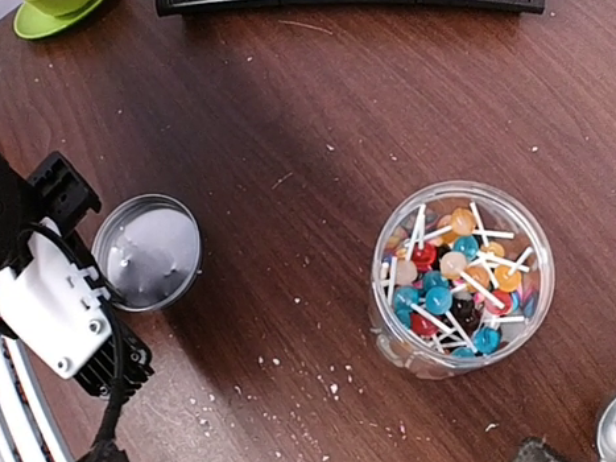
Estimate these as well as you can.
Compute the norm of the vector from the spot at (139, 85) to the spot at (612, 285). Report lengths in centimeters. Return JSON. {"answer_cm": 42.7}
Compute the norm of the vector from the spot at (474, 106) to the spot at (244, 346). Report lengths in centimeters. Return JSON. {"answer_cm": 25.2}
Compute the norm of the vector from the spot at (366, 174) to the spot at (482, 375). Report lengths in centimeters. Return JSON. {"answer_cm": 15.9}
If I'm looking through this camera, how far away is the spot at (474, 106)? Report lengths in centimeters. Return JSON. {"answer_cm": 33.3}
